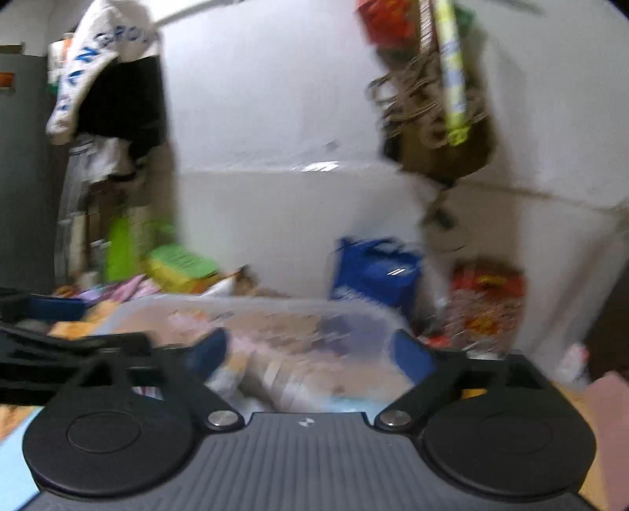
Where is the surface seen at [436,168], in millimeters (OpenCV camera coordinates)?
(279, -214, 591)

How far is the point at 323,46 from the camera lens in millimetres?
731

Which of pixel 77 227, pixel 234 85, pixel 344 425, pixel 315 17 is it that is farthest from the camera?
pixel 77 227

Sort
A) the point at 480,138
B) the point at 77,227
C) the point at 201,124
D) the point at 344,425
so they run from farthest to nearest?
the point at 77,227 > the point at 201,124 > the point at 480,138 > the point at 344,425

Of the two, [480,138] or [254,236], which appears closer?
[480,138]

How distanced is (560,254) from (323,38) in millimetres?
1029

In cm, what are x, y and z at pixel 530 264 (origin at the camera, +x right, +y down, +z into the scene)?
(70.5, 0.2, 75.3)

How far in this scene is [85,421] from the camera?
4.2 cm

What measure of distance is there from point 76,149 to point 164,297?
1531 millimetres

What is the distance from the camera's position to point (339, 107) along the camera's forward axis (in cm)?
79.1

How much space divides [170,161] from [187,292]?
0.518 meters

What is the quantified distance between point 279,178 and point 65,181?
1293 mm

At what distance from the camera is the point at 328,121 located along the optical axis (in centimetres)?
81.5

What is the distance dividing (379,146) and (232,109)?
0.507 m

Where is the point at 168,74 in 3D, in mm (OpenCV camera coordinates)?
(-574, -761, 891)

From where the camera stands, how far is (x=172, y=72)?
884 millimetres

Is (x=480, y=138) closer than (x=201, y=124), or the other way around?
(x=480, y=138)

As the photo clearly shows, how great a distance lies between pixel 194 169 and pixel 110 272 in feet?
1.684

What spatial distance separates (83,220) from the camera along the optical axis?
1.134 metres

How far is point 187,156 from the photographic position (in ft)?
3.222

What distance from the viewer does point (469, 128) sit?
46.8 centimetres

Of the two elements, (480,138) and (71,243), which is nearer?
(480,138)

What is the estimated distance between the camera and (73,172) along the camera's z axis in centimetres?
113.4
